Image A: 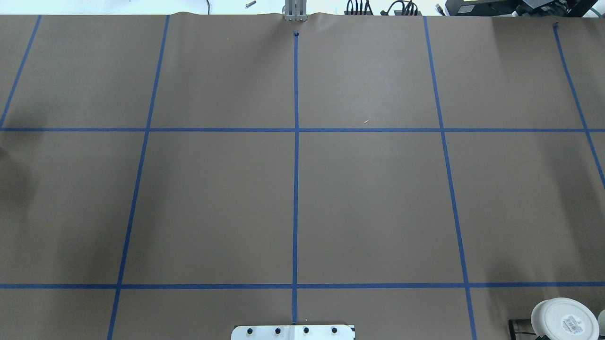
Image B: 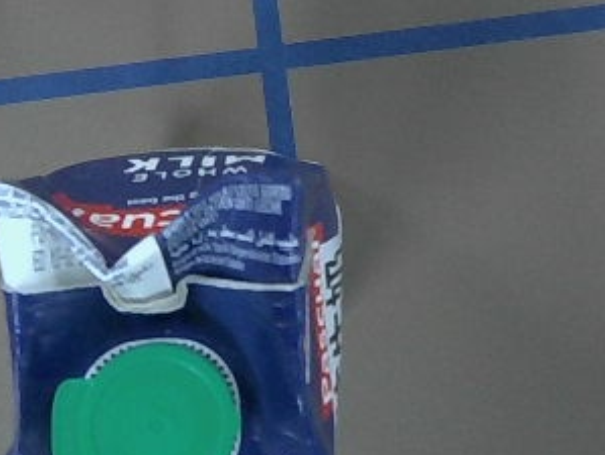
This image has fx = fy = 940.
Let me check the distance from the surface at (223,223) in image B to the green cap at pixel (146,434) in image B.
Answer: 0.044 m
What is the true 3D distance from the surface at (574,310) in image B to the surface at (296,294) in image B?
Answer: 0.229 m
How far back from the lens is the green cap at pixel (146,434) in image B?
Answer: 0.186 m
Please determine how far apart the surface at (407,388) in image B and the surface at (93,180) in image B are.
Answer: 0.192 m
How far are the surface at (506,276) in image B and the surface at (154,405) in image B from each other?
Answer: 0.226 m
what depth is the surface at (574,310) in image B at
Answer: 0.382 m
